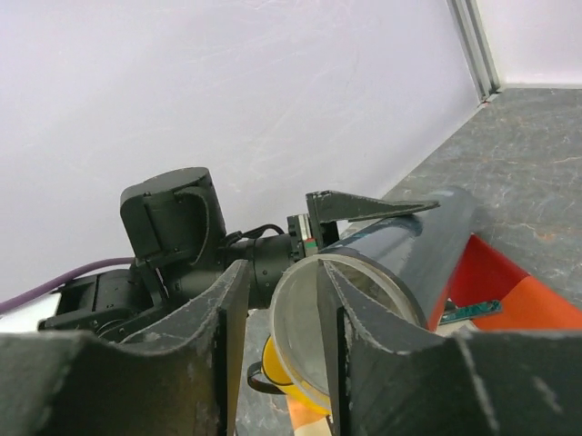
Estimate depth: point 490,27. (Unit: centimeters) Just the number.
62.4

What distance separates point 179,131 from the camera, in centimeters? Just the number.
54.1

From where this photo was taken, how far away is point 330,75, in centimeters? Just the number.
59.7

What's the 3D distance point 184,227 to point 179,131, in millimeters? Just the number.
332

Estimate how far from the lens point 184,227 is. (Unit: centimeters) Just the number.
25.5

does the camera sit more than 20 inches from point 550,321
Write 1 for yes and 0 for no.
0

